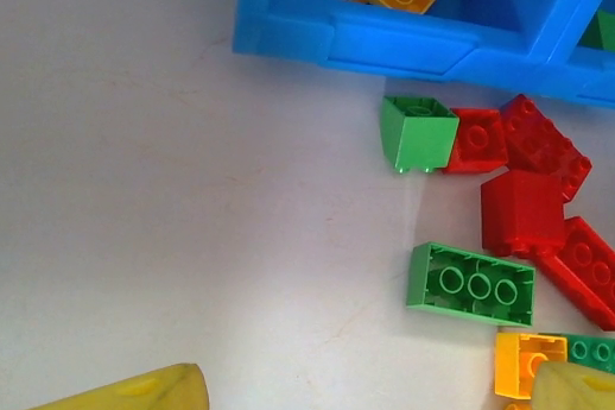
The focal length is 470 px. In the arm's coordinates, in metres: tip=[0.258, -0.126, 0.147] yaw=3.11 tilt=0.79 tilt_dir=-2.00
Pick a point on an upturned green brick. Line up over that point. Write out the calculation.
Upturned green brick: at (471, 284)
Where the gripper would land: (266, 362)
Offset right in the picture ≈ 0.102 m
Offset up in the picture ≈ 0.036 m
Picture right, in the arm's axes = (cos(yaw), sin(yaw)) = (cos(3.11), sin(3.11)) = (-1.000, 0.032)
Picture up, in the arm's axes = (-sin(yaw), cos(yaw)) = (-0.032, -1.000)
Move = offset right × picture right + offset up × picture up = 0.102 × (-1.000, 0.032) + 0.036 × (-0.032, -1.000) = (-0.103, -0.033) m
Goal = tip + move = (0.258, -0.126) + (-0.103, -0.033) = (0.155, -0.159) m
Length of the move = √((-0.103)² + (-0.033)²) = 0.108 m
Lined up to begin with (within 0.02 m)? 0.108 ≥ 0.02, so no
